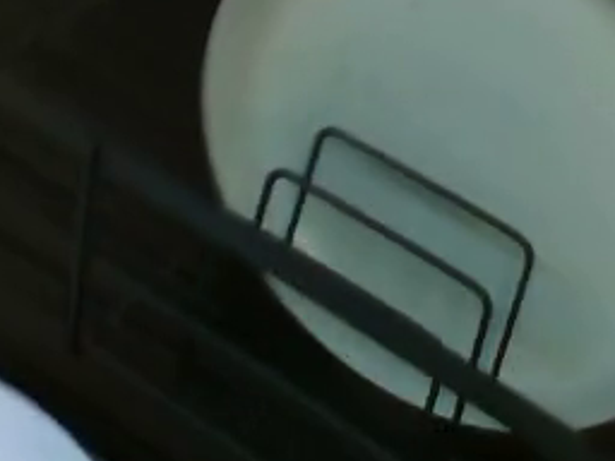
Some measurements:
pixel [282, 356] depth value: 54.6 centimeters
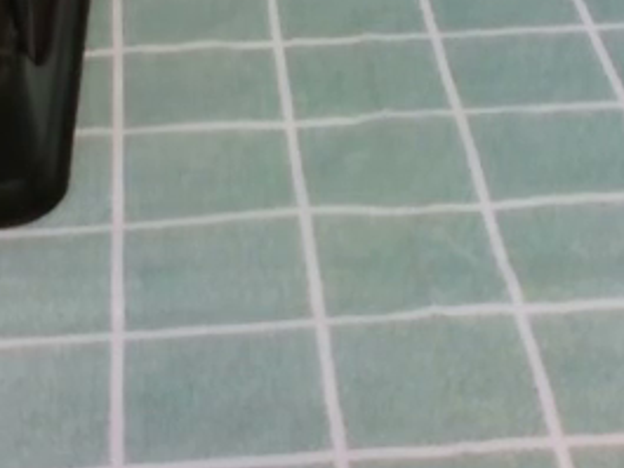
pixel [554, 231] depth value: 39.0 centimeters
